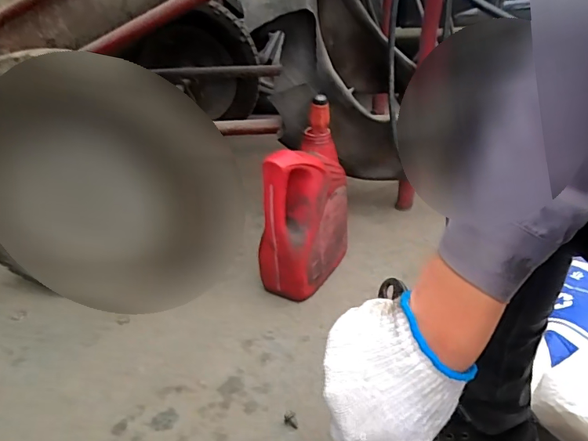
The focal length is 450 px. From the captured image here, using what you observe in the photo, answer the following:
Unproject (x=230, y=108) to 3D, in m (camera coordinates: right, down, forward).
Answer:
(-0.227, -0.408, 1.683)

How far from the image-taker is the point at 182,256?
0.95 meters

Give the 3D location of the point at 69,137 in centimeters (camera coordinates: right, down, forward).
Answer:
(-37.9, -14.0, 79.8)

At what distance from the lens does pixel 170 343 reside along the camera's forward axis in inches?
31.05

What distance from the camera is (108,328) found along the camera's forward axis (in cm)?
85.5

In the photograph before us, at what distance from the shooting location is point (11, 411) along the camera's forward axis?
717mm

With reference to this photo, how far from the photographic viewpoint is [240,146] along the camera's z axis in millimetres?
1473

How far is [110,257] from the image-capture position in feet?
2.97

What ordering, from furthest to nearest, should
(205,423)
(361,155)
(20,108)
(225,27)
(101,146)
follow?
(225,27) > (361,155) > (101,146) > (20,108) > (205,423)

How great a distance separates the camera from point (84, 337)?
826mm

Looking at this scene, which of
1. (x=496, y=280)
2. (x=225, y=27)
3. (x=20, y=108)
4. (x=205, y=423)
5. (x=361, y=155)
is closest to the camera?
(x=496, y=280)

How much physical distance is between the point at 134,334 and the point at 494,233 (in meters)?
0.71

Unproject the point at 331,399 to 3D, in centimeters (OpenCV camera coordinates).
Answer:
(2.5, 12.1, 30.0)

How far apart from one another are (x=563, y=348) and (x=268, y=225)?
1.651 ft

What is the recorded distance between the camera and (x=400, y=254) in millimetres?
989

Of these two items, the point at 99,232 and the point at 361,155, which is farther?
the point at 361,155

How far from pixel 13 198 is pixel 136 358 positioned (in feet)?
1.16

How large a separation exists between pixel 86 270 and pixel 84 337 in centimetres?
14.6

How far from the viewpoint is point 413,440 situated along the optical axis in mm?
282

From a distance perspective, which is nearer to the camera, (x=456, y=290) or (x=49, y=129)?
(x=456, y=290)

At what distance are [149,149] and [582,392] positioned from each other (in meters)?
0.78

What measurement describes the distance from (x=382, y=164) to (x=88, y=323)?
0.69 m

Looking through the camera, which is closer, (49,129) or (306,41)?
(49,129)
